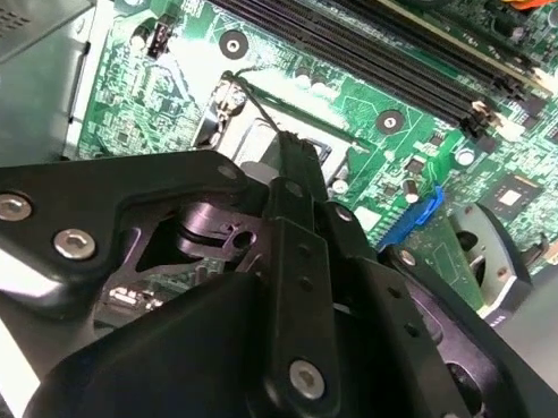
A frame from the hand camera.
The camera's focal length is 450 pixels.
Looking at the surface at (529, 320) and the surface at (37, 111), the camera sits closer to the surface at (37, 111).
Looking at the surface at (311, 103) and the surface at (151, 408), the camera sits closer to the surface at (151, 408).
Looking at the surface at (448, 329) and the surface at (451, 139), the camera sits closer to the surface at (448, 329).
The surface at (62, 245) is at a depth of 68 mm.
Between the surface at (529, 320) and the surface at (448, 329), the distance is 179 mm.
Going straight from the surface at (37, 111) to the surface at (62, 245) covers 124 mm.
